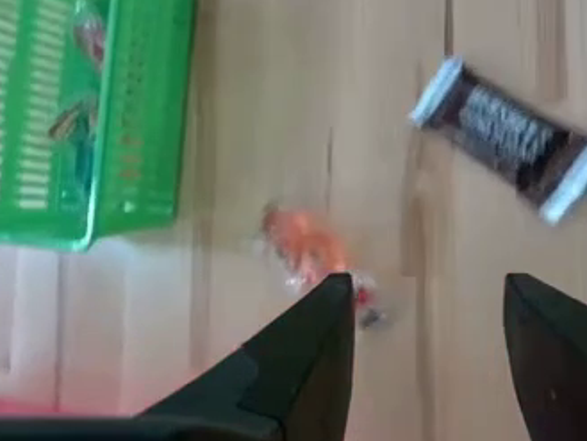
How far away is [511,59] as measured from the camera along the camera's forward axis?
0.21m

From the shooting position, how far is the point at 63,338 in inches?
13.17

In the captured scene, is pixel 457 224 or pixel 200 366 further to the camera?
pixel 200 366

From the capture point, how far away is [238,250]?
10.80 inches

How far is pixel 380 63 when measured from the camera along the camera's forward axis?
239 mm

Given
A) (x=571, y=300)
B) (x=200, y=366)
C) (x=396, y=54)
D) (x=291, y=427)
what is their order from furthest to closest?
1. (x=200, y=366)
2. (x=396, y=54)
3. (x=571, y=300)
4. (x=291, y=427)

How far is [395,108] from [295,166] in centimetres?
5.3

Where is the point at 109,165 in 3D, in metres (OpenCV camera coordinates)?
(-0.074, -0.023, 0.250)

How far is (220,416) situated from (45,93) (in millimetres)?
314

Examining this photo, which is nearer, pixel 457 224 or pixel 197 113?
pixel 457 224

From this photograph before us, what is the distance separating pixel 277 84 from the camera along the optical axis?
268mm

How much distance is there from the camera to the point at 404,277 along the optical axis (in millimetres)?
229

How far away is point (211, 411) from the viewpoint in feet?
0.20

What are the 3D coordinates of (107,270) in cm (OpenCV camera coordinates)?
(-9.5, 2.6, 31.9)

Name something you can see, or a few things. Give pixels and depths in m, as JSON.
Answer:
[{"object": "orange sweet", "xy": [305, 241], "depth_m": 0.253}, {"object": "green basket", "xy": [70, 74], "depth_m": 0.335}]

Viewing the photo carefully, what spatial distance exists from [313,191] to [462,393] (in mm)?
104

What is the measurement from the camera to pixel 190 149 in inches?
11.57

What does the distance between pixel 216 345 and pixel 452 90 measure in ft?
0.52
